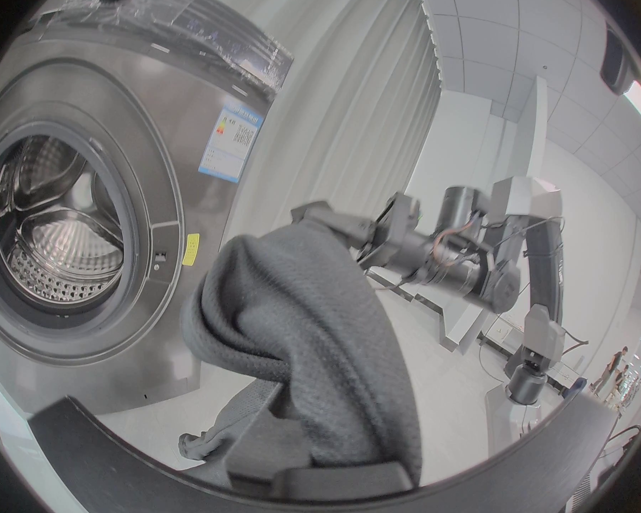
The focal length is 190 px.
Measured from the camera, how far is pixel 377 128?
1.111 metres

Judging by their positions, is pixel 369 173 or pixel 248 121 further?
pixel 369 173

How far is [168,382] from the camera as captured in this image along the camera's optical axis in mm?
315

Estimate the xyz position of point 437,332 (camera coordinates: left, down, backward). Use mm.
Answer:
(-1172, 764, -1597)

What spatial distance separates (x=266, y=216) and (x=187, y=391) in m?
0.762

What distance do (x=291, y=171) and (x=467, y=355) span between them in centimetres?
207.2

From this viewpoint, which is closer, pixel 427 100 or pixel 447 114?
pixel 427 100

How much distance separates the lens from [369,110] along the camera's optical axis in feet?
3.145

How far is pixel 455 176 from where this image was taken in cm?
184.9

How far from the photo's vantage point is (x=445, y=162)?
1880 millimetres

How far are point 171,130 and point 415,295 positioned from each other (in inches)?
101.60

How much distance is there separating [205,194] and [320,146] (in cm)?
81.8

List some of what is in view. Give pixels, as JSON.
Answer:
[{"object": "garment", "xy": [311, 334]}, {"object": "drum", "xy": [55, 242]}]

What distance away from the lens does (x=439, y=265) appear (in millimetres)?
176

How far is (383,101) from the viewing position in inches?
39.40

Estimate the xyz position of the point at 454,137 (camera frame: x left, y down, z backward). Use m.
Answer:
(-1.710, -1.498, -1.758)

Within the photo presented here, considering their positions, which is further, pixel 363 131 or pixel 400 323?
pixel 400 323

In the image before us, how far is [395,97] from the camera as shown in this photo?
1.061 meters
